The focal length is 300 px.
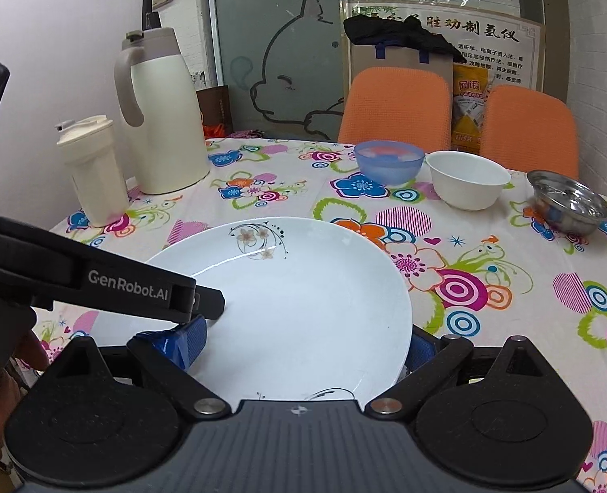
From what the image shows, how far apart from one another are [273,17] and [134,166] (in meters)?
1.358

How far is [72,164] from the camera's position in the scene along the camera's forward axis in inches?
11.43

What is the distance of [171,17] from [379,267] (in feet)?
7.068

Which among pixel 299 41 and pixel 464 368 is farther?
pixel 299 41

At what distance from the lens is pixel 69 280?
68 millimetres

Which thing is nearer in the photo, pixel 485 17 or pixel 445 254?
pixel 445 254

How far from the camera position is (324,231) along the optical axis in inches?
7.29

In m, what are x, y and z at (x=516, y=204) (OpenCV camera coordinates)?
(0.295, -0.057, 0.339)

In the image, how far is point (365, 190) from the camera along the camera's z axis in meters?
0.386

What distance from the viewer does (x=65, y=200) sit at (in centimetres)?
50.4

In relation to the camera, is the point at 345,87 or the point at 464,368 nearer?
the point at 464,368

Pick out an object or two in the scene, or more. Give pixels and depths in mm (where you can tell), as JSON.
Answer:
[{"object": "white bowl", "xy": [466, 179]}, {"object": "blue bowl", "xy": [390, 161]}, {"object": "plate", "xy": [301, 296], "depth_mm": 169}, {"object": "cream lidded cup", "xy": [92, 171], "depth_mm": 309}, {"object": "steel bowl", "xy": [569, 207]}, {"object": "cream thermos jug", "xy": [159, 118], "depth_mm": 359}]

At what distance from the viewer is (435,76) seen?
2.471ft

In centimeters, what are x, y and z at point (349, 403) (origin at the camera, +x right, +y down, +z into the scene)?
(1.0, 3.4, 5.8)

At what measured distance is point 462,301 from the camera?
8.49 inches

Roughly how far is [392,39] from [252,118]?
3.135 feet

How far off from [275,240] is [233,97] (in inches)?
66.90

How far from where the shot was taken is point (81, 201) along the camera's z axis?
332mm
